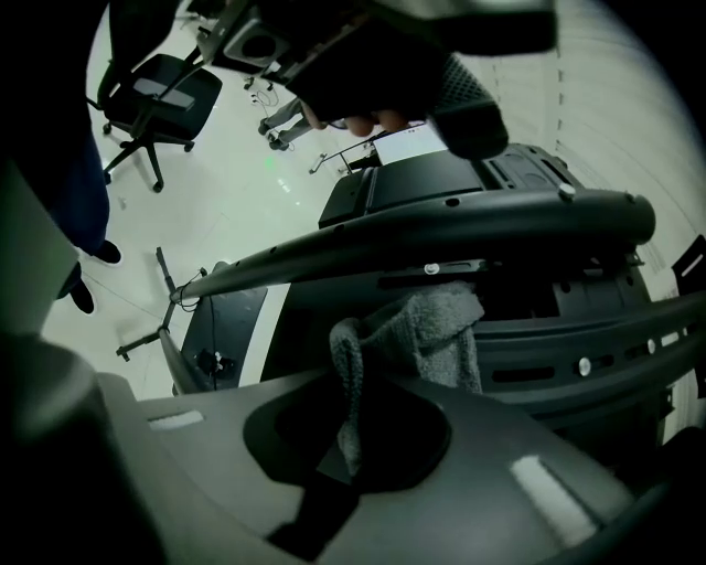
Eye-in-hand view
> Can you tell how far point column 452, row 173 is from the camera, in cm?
I'd say 32.1 cm.
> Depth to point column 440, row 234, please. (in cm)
Point column 440, row 234 sits about 10.2 cm away.
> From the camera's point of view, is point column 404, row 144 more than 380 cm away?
No.
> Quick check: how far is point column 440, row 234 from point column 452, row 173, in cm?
It's about 36.2 cm.
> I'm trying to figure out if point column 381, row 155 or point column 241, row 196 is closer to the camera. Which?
Point column 241, row 196 is in front.
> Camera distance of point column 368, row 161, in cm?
It's about 216.1 cm away.
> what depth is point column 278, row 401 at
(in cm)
Close to 5.7 cm.
